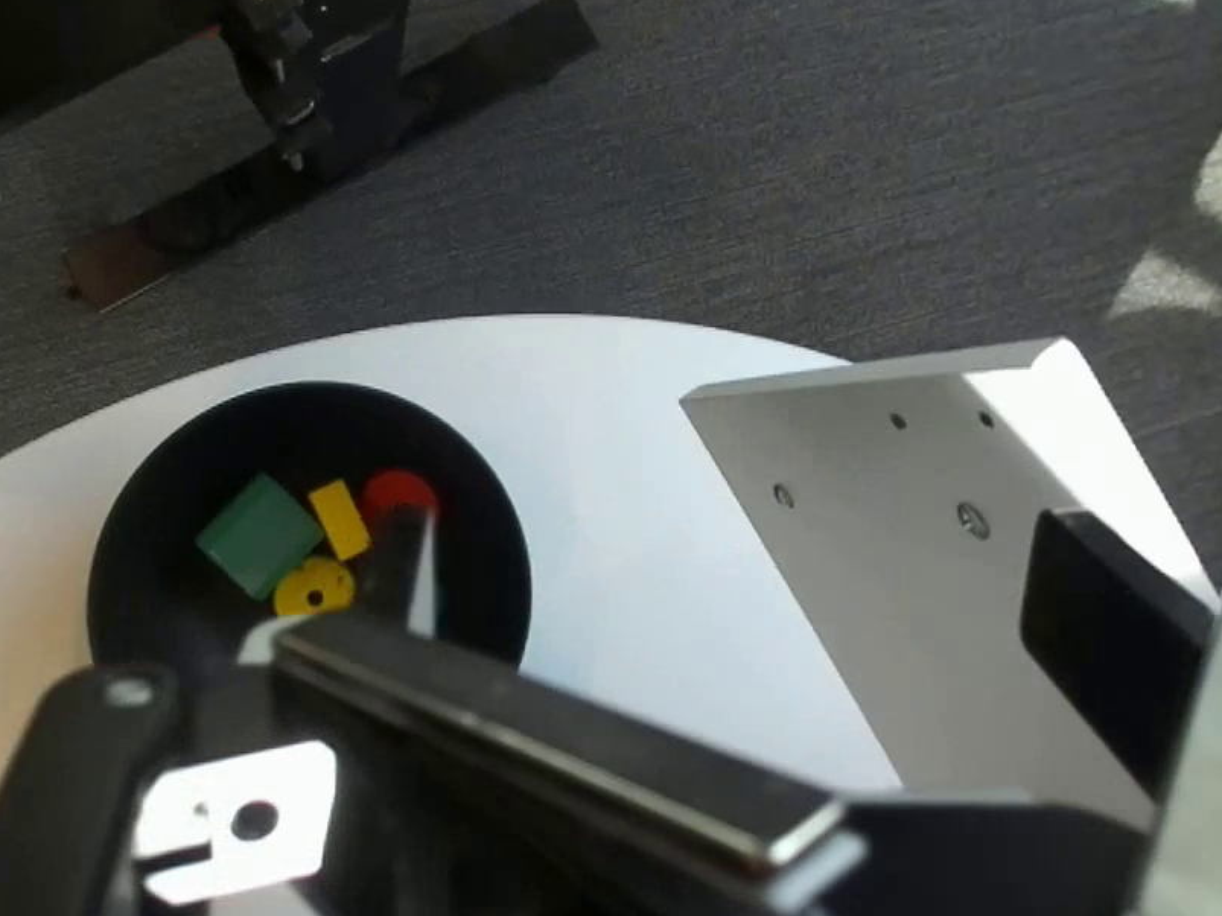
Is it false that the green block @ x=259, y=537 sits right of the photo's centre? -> yes
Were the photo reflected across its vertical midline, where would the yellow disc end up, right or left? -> right
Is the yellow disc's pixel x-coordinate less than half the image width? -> yes
